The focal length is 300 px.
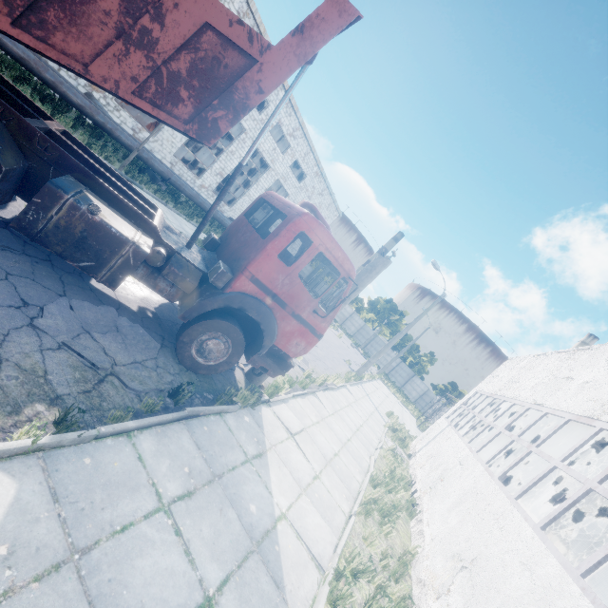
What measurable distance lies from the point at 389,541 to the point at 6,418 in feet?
25.5

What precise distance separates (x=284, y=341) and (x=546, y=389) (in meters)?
9.15

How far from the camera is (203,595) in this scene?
3.07 m

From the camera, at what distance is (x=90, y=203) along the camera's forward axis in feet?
13.1

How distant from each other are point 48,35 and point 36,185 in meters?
1.98

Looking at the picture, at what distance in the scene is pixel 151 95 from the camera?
373 centimetres

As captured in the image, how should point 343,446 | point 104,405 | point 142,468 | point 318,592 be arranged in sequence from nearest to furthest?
point 142,468, point 104,405, point 318,592, point 343,446

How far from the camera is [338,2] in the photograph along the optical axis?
12.8 ft

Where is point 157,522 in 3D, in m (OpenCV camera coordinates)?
(-1.57, 2.33, 3.25)

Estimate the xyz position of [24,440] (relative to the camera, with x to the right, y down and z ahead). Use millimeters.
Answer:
(-2507, 1222, 2725)

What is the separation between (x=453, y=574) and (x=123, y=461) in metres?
6.27

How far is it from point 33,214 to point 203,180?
22.1 meters

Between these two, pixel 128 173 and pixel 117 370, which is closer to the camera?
pixel 117 370

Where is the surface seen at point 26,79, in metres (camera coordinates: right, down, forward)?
(-10.10, -8.16, 11.05)

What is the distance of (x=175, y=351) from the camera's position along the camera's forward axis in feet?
18.3

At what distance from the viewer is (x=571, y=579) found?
390 cm

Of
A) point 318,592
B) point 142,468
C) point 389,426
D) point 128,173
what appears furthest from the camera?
point 389,426

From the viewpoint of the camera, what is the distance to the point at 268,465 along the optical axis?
18.4 ft

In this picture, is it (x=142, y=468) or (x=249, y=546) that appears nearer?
(x=142, y=468)

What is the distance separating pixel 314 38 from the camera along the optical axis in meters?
3.99

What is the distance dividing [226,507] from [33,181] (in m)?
5.31

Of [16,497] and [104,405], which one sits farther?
[104,405]

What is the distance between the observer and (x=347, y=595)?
13.7ft
